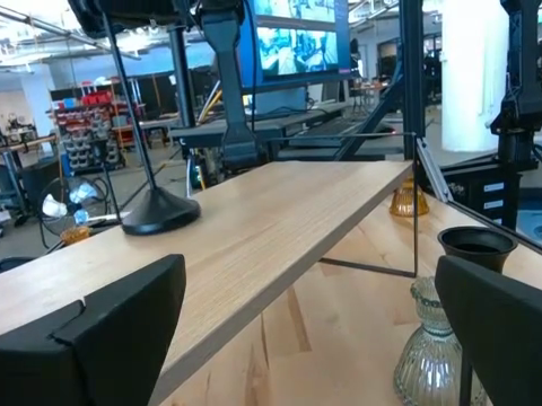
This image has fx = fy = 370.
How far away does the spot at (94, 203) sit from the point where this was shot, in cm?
299.2 centimeters
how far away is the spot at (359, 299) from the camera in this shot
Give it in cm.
42.0 centimeters
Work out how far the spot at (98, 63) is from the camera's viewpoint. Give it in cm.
373.9 centimeters
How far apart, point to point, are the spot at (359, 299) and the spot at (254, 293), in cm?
26.4 centimeters
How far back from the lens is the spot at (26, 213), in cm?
311.4 centimeters
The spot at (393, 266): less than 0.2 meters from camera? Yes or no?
no
